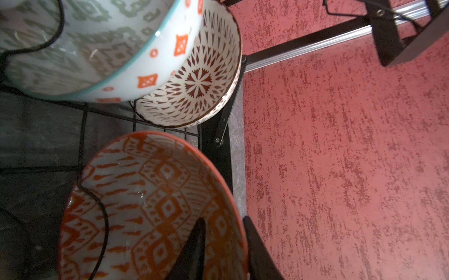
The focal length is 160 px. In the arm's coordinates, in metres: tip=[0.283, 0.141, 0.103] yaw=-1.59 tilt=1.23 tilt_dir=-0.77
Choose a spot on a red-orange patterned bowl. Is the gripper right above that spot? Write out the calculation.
Red-orange patterned bowl: pixel (150, 206)
Spot straight below the gripper: (141, 217)
Offset right in the picture ≈ 0.004 m
Offset up in the picture ≈ 0.008 m
Picture right, in the arm's axes = (cos(yaw), sin(yaw)) = (cos(-1.59), sin(-1.59)) = (-0.019, -1.000)
Picture up, in the arm's axes = (-sin(yaw), cos(yaw)) = (1.000, -0.019)
Move = offset right · picture right + offset up · picture up = 0.004 · (-0.019, -1.000) + 0.008 · (1.000, -0.019) = (0.008, -0.004) m
New position = tip + move = (0.283, 0.141) + (0.008, -0.004) = (0.291, 0.137) m
Distance to move = √(0.008² + (-0.004)²) = 0.009 m
Lined up (within 0.02 m)? 0.009 < 0.02, so yes
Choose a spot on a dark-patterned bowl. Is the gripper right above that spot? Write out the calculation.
Dark-patterned bowl: pixel (194, 84)
Spot straight below the gripper: (141, 217)
Offset right in the picture ≈ 0.032 m
Offset up in the picture ≈ 0.126 m
Picture right, in the arm's axes = (cos(yaw), sin(yaw)) = (cos(-1.59), sin(-1.59)) = (-0.019, -1.000)
Picture up, in the arm's axes = (-sin(yaw), cos(yaw)) = (1.000, -0.019)
Move = offset right · picture right + offset up · picture up = 0.032 · (-0.019, -1.000) + 0.126 · (1.000, -0.019) = (0.125, -0.034) m
New position = tip + move = (0.283, 0.141) + (0.125, -0.034) = (0.408, 0.107) m
Distance to move = √(0.125² + (-0.034)²) = 0.130 m
Lined up (within 0.02 m)? 0.130 ≥ 0.02, so no
